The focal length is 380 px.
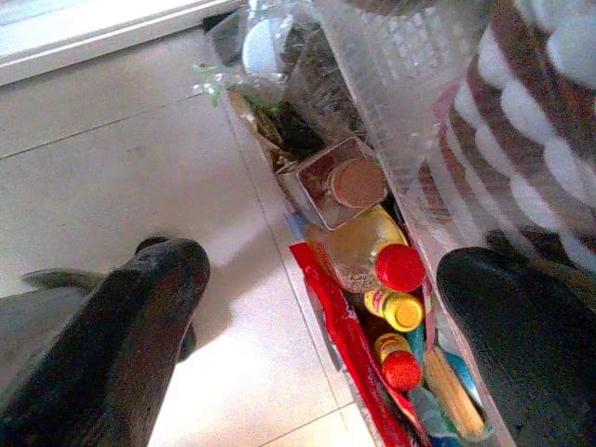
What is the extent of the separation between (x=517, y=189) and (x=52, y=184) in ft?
2.16

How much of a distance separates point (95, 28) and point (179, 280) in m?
0.54

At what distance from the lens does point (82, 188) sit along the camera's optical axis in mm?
590

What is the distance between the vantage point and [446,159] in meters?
0.11

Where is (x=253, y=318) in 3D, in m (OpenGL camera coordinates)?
(-0.079, -0.173, -0.657)

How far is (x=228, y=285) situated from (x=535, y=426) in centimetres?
60.6

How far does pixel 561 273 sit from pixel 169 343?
0.291 ft

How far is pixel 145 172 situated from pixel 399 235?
455 mm

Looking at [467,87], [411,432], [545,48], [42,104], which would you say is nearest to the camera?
[545,48]

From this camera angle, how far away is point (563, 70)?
65mm

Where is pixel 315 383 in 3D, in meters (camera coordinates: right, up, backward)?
(0.029, -0.297, -0.682)

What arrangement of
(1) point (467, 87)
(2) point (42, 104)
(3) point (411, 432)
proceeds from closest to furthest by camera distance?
(1) point (467, 87)
(3) point (411, 432)
(2) point (42, 104)

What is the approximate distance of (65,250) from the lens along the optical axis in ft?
1.95

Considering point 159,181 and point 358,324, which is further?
point 159,181

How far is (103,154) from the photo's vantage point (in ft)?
1.94

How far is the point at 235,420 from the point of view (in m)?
0.66

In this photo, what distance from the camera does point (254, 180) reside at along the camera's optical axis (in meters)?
0.64

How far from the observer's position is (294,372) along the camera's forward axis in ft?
2.21

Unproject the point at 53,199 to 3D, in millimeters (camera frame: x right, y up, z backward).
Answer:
(-383, 31, -583)

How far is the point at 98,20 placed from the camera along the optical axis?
489 mm

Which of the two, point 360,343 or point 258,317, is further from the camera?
point 258,317

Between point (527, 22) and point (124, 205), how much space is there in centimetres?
62.6

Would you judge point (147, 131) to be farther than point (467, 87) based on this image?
Yes
